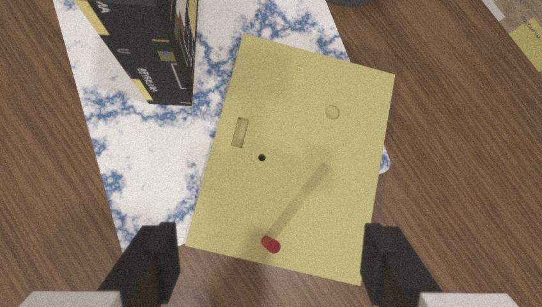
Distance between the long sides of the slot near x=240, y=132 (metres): 0.010
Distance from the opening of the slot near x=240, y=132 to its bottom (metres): 0.007
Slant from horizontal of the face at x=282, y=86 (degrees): 0
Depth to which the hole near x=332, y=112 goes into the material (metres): 0.003
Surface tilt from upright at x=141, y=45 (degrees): 0
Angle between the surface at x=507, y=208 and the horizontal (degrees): 0
